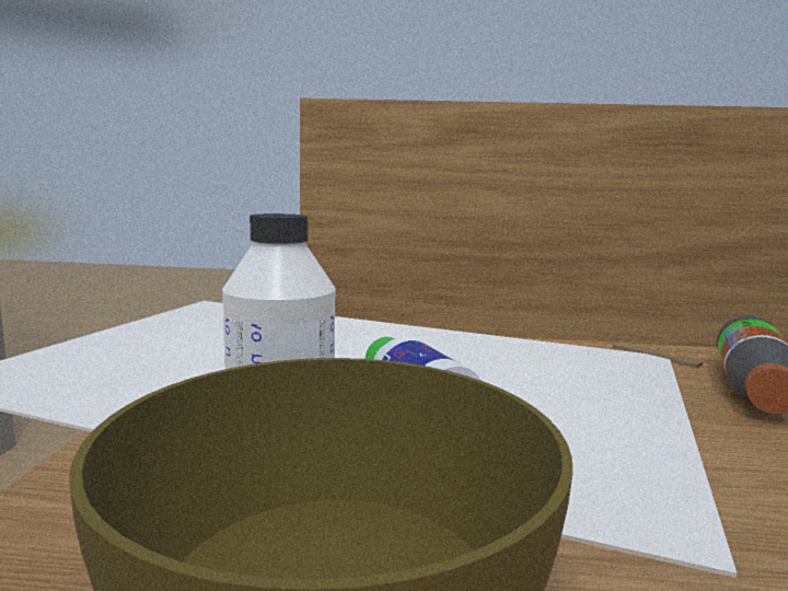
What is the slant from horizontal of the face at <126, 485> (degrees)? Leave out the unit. 81
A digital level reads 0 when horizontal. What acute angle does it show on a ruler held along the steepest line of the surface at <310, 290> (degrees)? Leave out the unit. 56
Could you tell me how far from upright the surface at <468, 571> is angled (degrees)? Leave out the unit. 2
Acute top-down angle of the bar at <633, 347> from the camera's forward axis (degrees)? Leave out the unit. 43
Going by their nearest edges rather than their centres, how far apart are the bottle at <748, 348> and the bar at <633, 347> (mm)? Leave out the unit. 14
